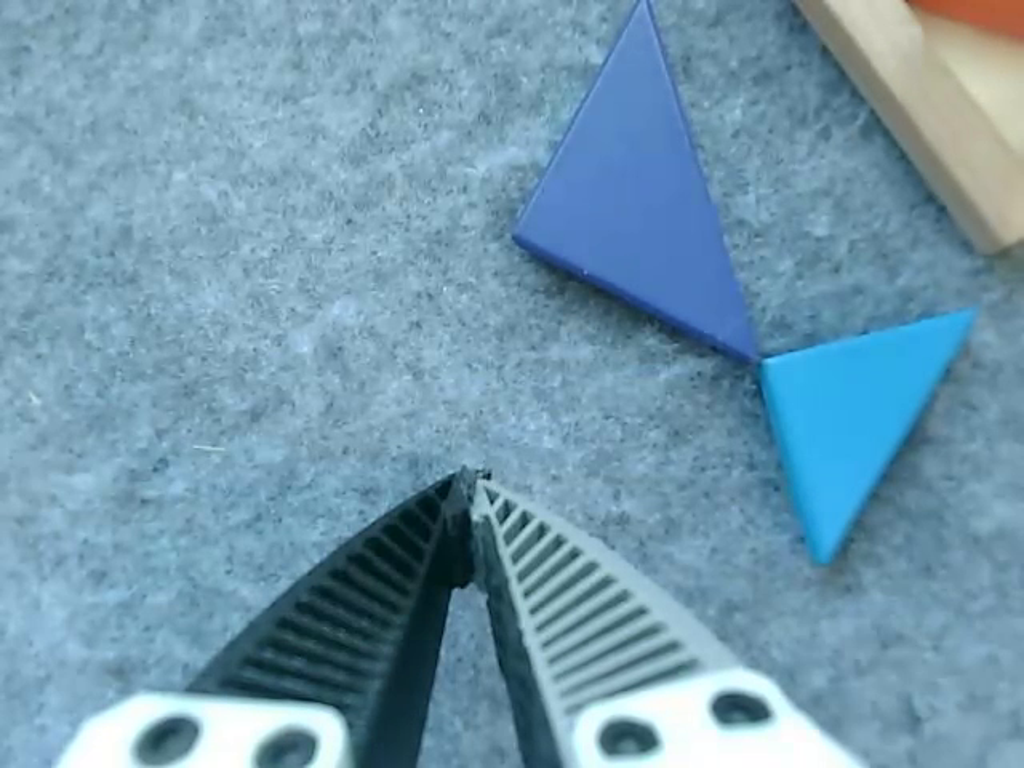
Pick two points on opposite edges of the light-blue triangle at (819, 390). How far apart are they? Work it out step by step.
Real size ≈ 2.3 cm
Endpoints: (768, 360), (902, 440)
Size in the image = √((902 − 768)² + (440 − 360)²) = 156 px
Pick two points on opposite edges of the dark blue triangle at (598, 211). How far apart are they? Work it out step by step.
Real size ≈ 3.3 cm
Endpoints: (516, 238), (703, 178)
Size in the image = √((703 − 516)² + (238 − 178)²) = 196 px
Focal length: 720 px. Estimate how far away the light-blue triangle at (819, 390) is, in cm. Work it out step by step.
Depth = focal length × real size ÷ size in the image = 720 × 2.3 ÷ 156 = 10.6 cm
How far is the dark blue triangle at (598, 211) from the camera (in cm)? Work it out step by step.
Depth = focal length × real size ÷ size in the image = 720 × 3.3 ÷ 196 = 12.1 cm
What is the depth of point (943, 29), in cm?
12.1
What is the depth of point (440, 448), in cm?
13.5
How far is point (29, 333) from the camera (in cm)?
15.1
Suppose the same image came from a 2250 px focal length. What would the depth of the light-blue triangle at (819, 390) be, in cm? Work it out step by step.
Depth = focal length × real size ÷ size in the image = 2250 × 2.3 ÷ 156 = 33.2 cm
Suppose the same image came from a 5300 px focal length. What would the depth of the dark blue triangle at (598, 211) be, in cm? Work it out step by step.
Depth = focal length × real size ÷ size in the image = 5300 × 3.3 ÷ 196 = 89.2 cm
